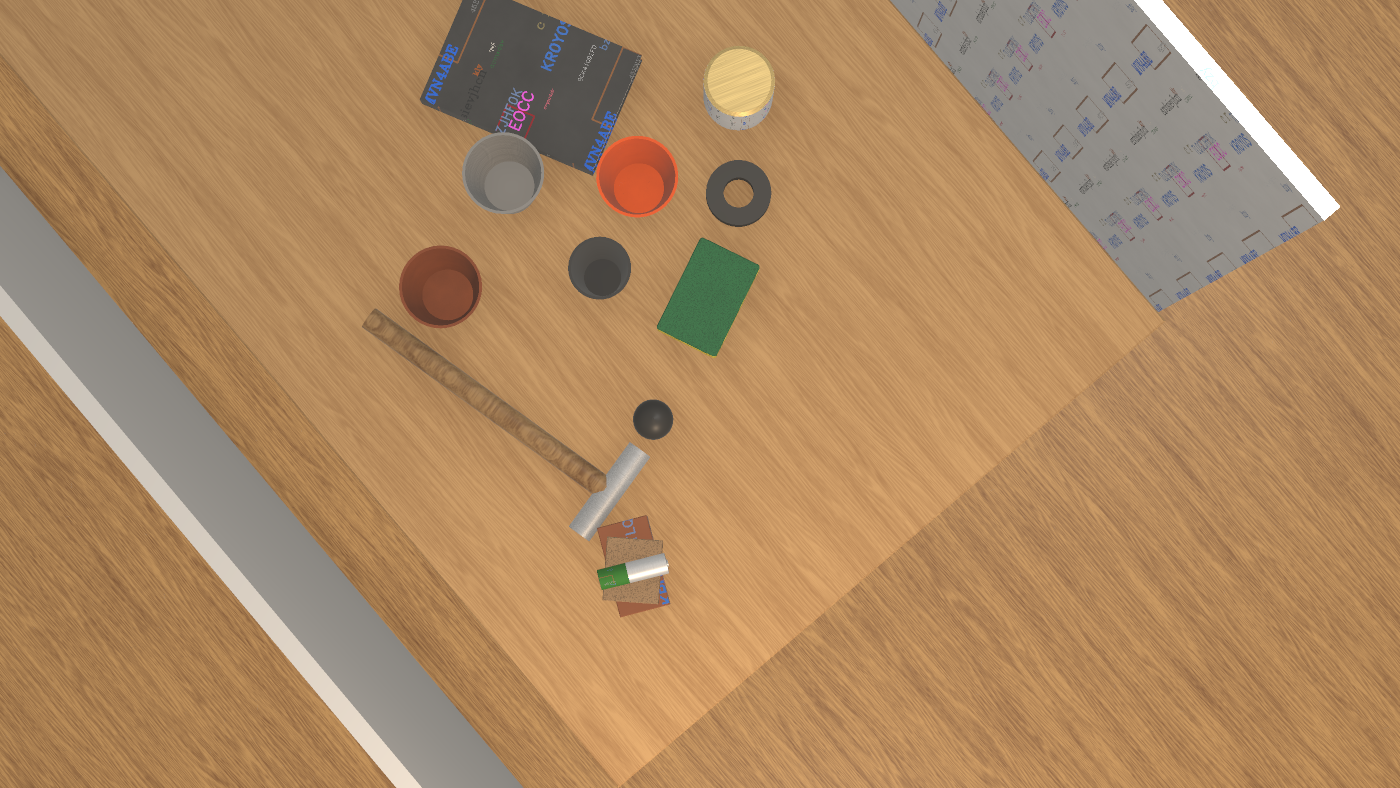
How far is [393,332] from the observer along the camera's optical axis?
10.918ft

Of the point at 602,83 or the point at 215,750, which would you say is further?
the point at 215,750

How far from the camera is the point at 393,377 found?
131.92 inches

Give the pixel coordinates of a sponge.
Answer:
(708, 297)

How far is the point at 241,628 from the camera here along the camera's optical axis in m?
4.129

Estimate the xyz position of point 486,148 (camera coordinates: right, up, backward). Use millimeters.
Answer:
(-222, 256, -3281)

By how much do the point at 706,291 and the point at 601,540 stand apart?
0.957 feet

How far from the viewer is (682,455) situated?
10.980ft

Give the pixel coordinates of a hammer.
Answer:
[519, 426]

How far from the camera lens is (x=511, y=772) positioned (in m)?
4.119

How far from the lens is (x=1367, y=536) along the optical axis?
13.577 ft

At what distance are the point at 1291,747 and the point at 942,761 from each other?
457 millimetres

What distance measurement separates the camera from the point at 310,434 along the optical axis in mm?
4143

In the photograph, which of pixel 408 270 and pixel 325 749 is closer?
pixel 408 270

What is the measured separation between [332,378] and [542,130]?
1.133 feet

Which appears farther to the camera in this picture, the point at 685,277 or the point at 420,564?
the point at 420,564

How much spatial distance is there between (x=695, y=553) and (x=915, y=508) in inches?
9.38

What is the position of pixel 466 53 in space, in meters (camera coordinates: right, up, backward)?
(-0.247, 0.361, -3.338)

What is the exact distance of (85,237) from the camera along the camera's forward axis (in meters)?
4.157
